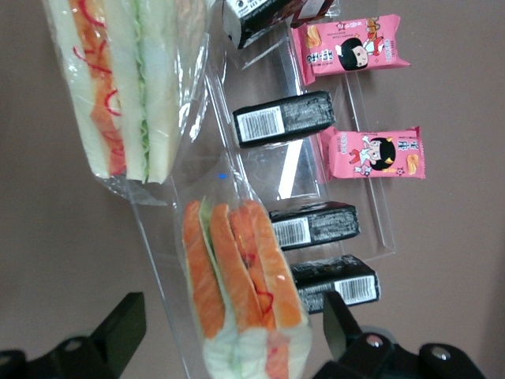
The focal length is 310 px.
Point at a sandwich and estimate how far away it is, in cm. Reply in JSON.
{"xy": [251, 317], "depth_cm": 11.5}
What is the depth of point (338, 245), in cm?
37.9
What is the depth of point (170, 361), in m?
0.372
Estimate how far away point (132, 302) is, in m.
0.127
